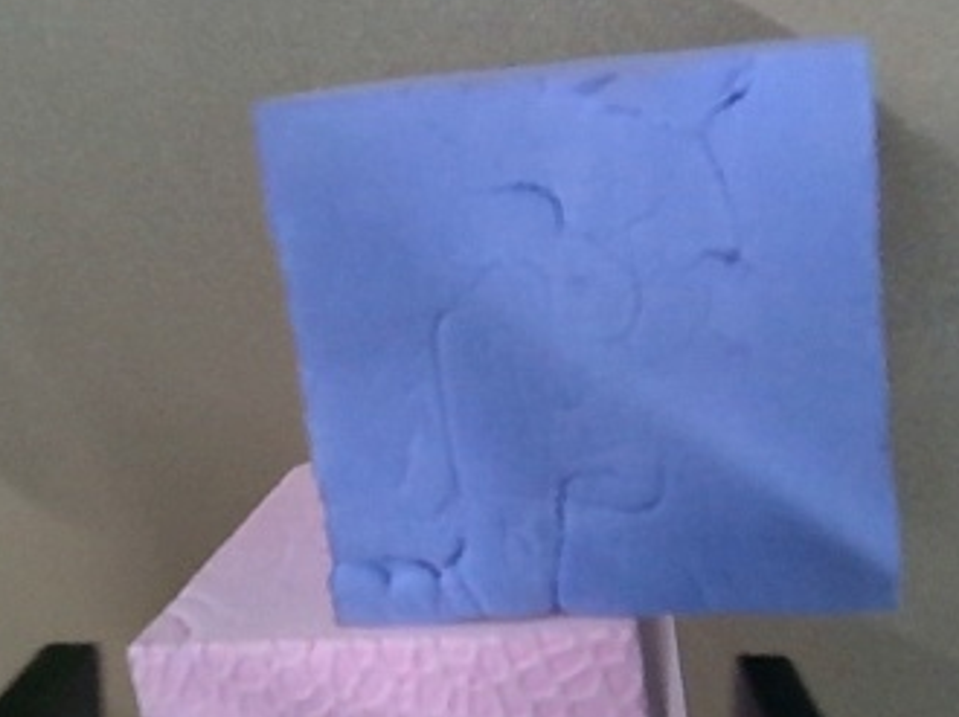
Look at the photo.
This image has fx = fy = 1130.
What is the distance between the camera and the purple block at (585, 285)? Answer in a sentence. In camera coordinates, the purple block at (585, 285) has a depth of 4.5 inches.
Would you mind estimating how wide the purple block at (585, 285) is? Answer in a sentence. To grasp the purple block at (585, 285), the gripper must open about 2.3 inches.
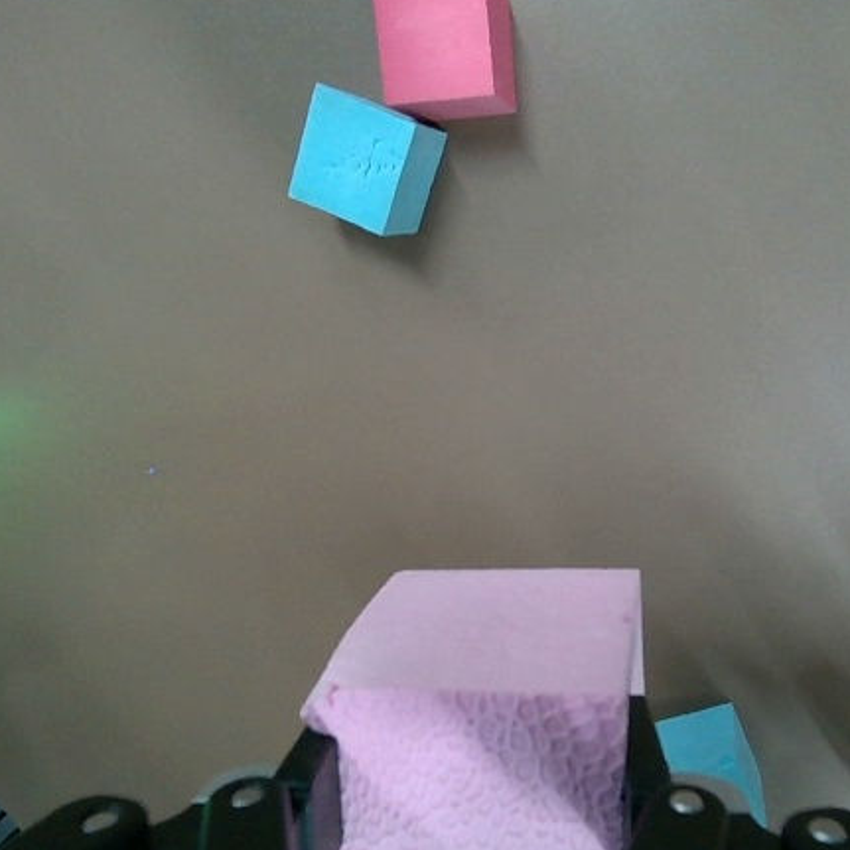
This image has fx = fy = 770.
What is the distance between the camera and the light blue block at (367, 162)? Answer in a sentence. In camera coordinates, the light blue block at (367, 162) has a depth of 16.1 inches.
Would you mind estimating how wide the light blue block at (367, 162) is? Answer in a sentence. To grasp the light blue block at (367, 162), the gripper must open about 3.0 inches.
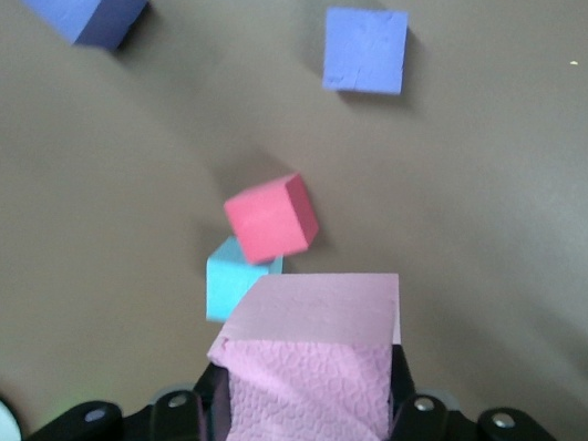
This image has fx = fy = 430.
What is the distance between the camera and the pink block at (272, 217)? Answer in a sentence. In camera coordinates, the pink block at (272, 217) has a depth of 14.8 inches.
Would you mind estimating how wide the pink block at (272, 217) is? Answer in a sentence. To grasp the pink block at (272, 217), the gripper must open about 3.0 inches.
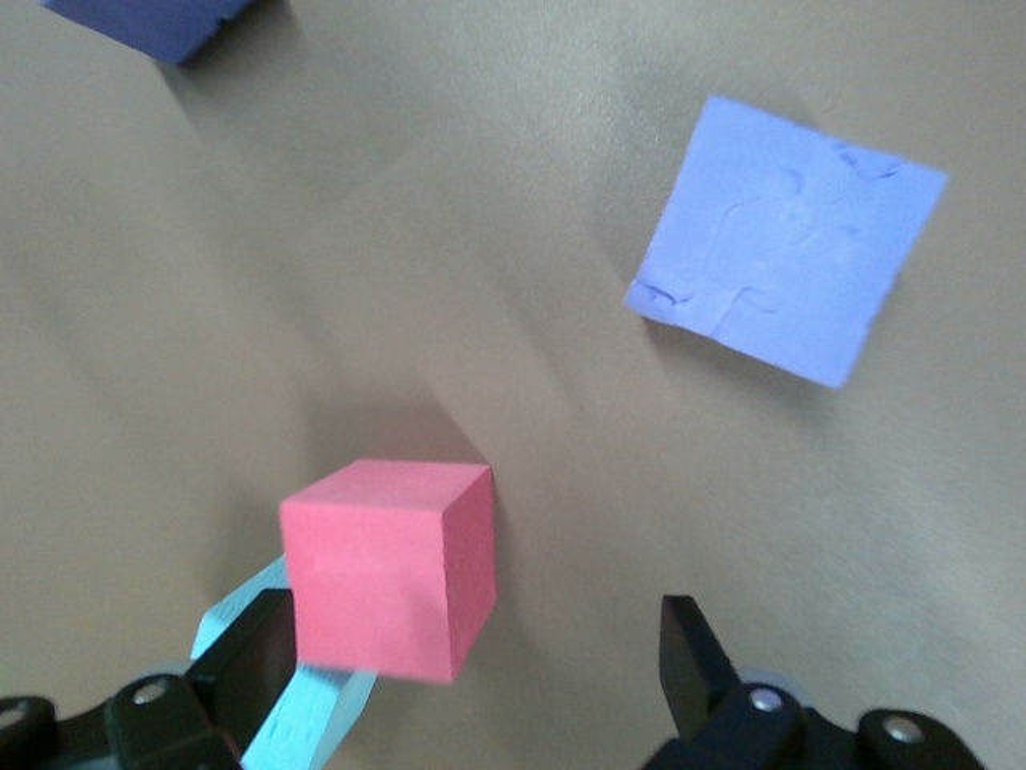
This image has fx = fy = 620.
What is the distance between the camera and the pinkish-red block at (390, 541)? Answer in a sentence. In camera coordinates, the pinkish-red block at (390, 541) has a depth of 8.0 inches.
